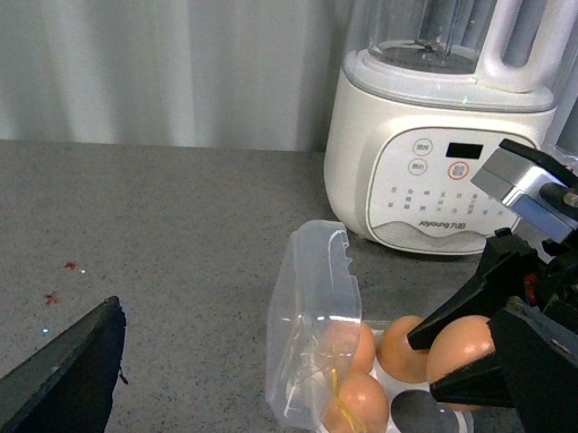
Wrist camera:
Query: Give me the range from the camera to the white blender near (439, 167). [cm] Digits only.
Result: 42.0
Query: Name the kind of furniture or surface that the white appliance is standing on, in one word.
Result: Table
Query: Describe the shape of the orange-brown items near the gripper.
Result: They are rounded and egg-like.
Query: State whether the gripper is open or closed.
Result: The gripper is open, with a wide gap between its two dark fingers.
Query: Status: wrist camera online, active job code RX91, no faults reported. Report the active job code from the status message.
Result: The active job code is RX91.
